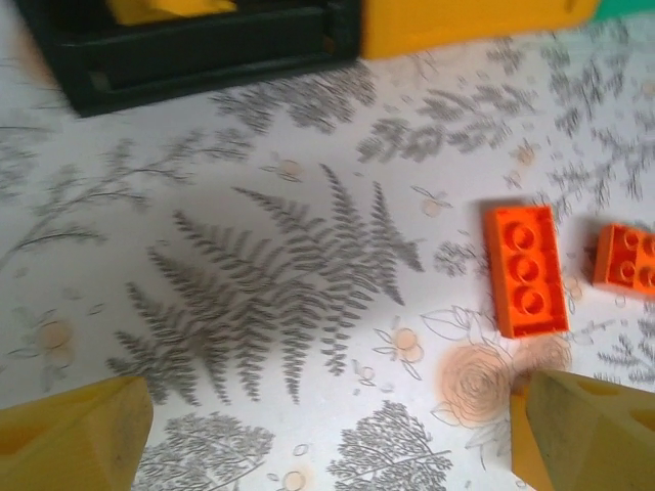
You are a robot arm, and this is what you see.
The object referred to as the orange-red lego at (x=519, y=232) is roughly 63 mm long.
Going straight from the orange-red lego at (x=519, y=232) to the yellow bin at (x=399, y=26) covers 114 mm.
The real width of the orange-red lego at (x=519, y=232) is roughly 34 mm.
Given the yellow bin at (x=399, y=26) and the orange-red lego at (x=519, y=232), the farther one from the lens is the orange-red lego.
